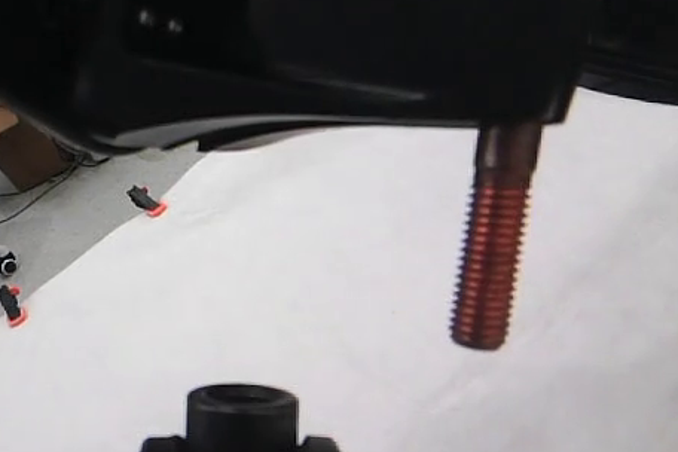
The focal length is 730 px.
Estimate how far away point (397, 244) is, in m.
0.561
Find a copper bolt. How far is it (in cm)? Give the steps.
Position in the image: (506, 158)
Edge pixels: (475, 348), (512, 127)
Apparent size = sqrt((512 - 475)^2 + (348 - 127)^2) = 224 px
True size ≈ 3.5 cm
Distance = focal length * true size / apparent size = 730 * 3.5 / 224 = 11.4 cm
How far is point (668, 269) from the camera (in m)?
0.447
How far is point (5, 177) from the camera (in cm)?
290.8
